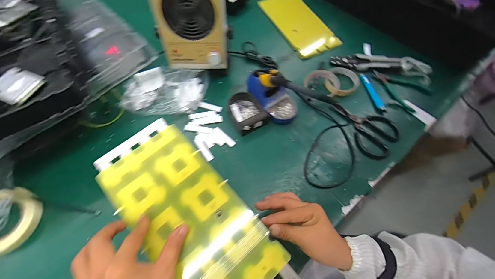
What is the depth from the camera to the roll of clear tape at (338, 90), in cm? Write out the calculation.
Opposite edges: (324, 82), (360, 82)
True span parallel to the image plane: about 9.8 cm
Span in the image = 360 - 324 = 36 px
Focal length: about 230 px
Depth = focal length * true span / span in the image = 230 * 9.8 / 36 = 62.6 cm
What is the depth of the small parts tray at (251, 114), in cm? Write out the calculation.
Opposite edges: (236, 92), (256, 129)
True span parallel to the image plane: about 10.2 cm
Span in the image = sqrt((256 - 236)^2 + (129 - 92)^2) = 42 px
Depth = focal length * true span / span in the image = 230 * 10.2 / 42 = 55.9 cm
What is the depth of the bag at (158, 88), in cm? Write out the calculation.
Opposite edges: (124, 91), (206, 91)
True span parallel to the image plane: about 20.7 cm
Span in the image = 206 - 124 = 82 px
Depth = focal length * true span / span in the image = 230 * 20.7 / 82 = 58.1 cm
